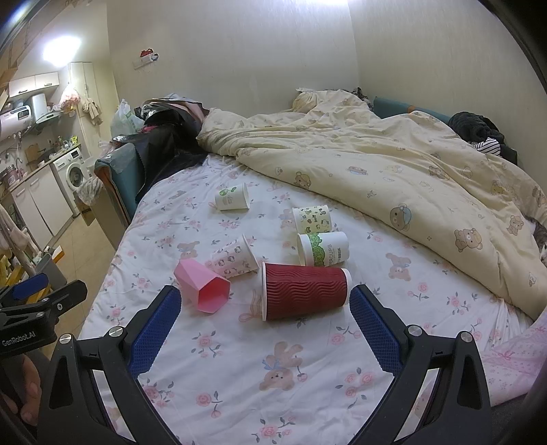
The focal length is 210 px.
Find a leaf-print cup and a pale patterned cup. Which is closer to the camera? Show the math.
Leaf-print cup: pixel (230, 198), depth ≈ 52.5 cm
Pale patterned cup: pixel (310, 220), depth ≈ 39.7 cm
Comparison: 39.7 < 52.5
Closer: pale patterned cup
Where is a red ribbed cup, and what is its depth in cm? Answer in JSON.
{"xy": [295, 291], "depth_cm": 26.4}
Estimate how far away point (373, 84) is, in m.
1.207
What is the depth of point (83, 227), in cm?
164.5
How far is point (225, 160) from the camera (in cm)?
90.0
